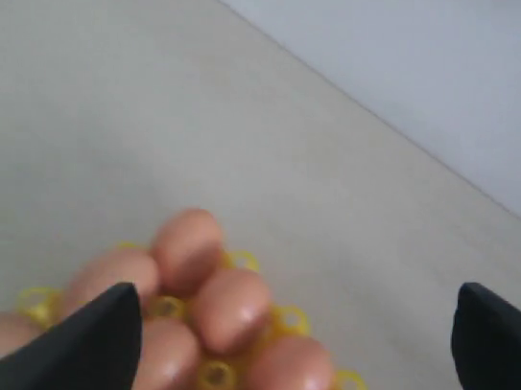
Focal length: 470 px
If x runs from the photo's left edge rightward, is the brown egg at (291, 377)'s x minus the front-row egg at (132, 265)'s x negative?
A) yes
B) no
B

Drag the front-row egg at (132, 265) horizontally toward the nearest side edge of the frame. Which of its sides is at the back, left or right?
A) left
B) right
B

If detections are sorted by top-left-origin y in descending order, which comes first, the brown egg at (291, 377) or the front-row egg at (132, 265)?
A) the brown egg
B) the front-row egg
A

